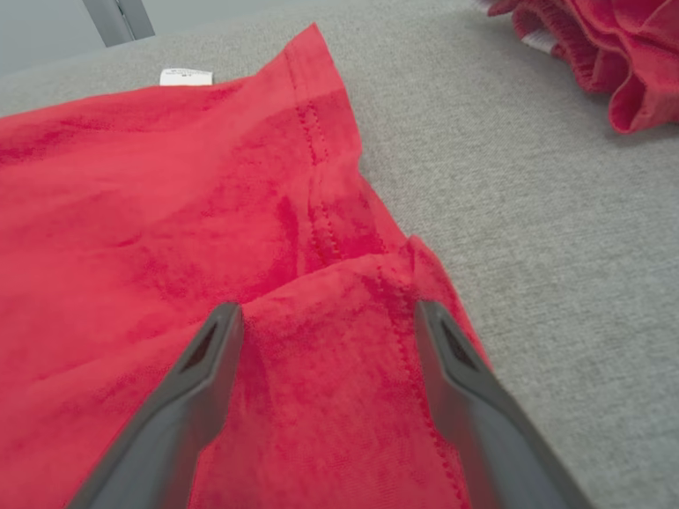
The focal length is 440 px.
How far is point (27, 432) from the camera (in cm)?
11.2
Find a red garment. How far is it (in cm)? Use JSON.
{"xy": [48, 235], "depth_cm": 15.9}
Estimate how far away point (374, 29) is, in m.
0.248
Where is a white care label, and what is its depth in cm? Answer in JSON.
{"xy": [177, 75], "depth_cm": 22.1}
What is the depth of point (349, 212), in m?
0.134
